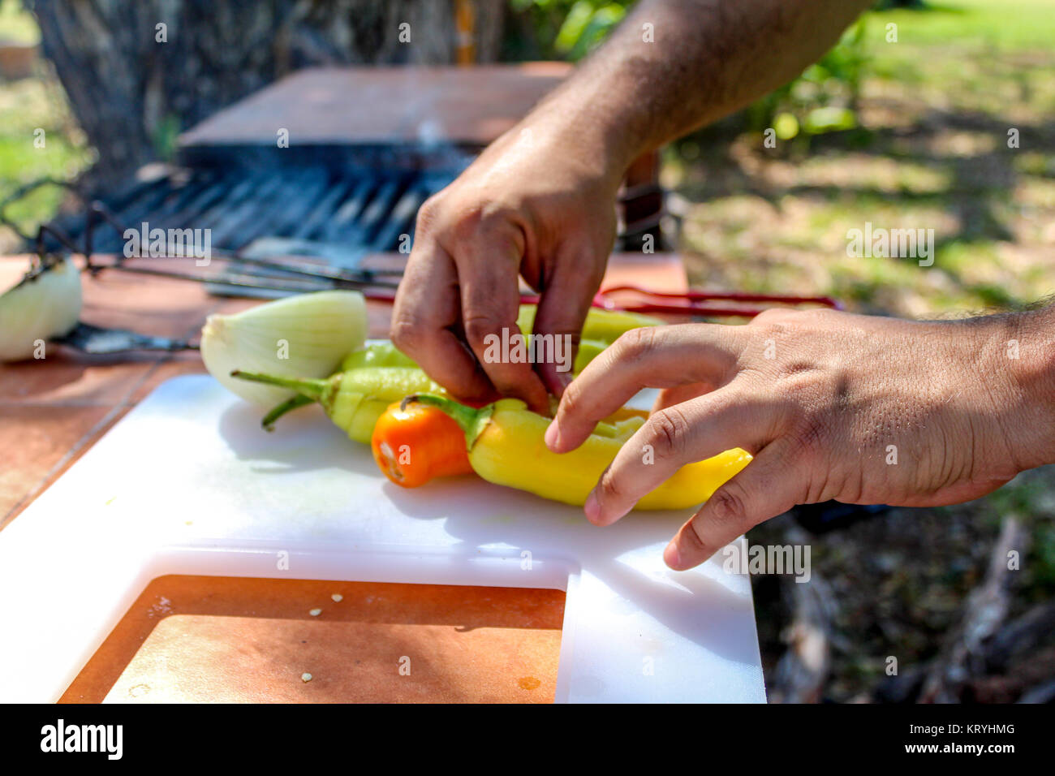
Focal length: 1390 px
Could you tell me how far apart the barbecue grill at 334,160 and the white onion at 284,341 really are, in centimeters? No need to be exact. Use a full sentence.
The Euclidean distance from the barbecue grill at 334,160 to the white onion at 284,341 measures 53 cm.
will need to grip the yellow pepper at 573,470, how wide is it
I need it in centimeters. No need to be exact. Use a full sentence.
In reality, the yellow pepper at 573,470 is 4 cm wide.
I'd like to know the width of the orange pepper at 418,445. I need it in centimeters. No need to be exact. Use a full sentence.
In reality, the orange pepper at 418,445 is 4 cm wide.
